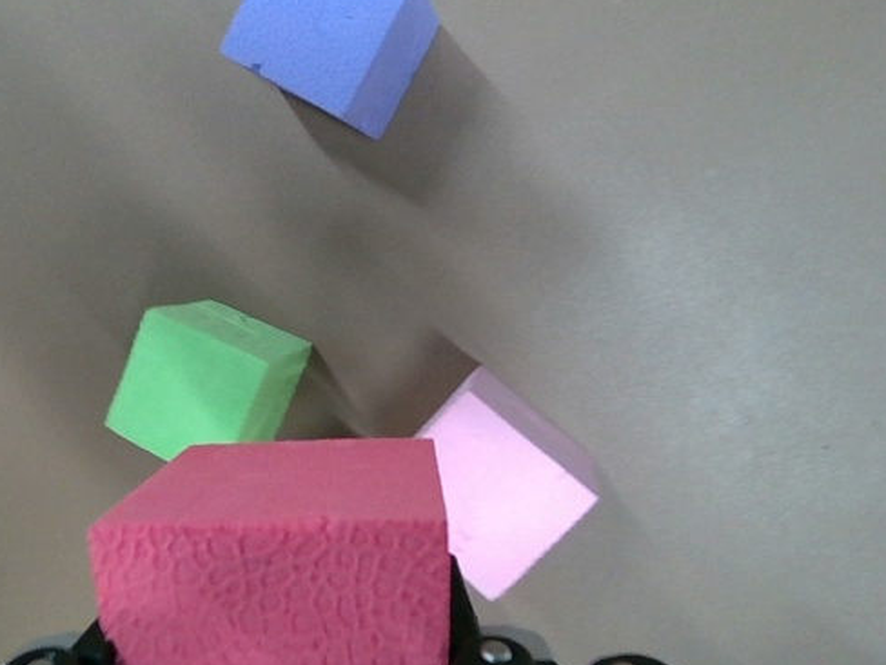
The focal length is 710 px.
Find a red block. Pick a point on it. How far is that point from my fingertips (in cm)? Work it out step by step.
Where the fingertips would meet: at (299, 584), depth ≈ 16.4 cm
Red block: at (275, 575), depth ≈ 11.5 cm
Ahead = object depth − fingertip depth = 11.5 − 16.4 = -4.9 cm
Right of the fingertips ≈ -0.1 cm
Down from the fingertips ≈ -1.9 cm
Total distance = √(ahead² + right² + down²) = √((-4.9)² + (-0.1)² + (-1.9)²) = 5.3 cm
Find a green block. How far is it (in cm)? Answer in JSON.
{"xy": [209, 375], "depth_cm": 29.5}
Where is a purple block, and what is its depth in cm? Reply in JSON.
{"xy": [334, 24], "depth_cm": 26.5}
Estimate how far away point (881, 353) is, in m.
0.28
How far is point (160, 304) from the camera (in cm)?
36.3
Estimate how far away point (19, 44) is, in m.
0.37
